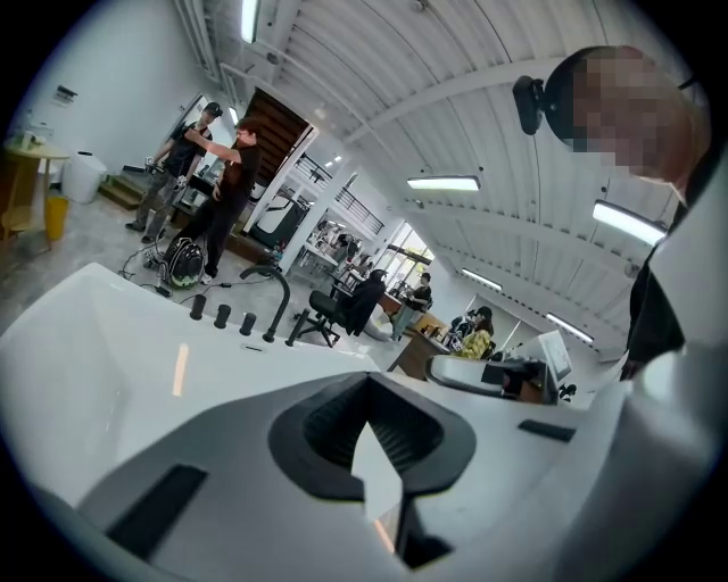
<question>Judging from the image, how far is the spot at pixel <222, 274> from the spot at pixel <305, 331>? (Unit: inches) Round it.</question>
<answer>Approximately 47in</answer>
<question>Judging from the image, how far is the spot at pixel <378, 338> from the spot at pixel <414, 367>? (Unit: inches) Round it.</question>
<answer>Approximately 44in</answer>
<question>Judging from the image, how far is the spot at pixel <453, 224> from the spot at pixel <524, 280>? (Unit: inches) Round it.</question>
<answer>Approximately 72in</answer>
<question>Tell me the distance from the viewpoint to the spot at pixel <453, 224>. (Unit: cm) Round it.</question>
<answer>Approximately 296cm</answer>
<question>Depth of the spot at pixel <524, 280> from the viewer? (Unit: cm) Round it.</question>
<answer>Approximately 266cm</answer>
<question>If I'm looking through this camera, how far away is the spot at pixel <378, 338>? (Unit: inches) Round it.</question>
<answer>Approximately 116in</answer>
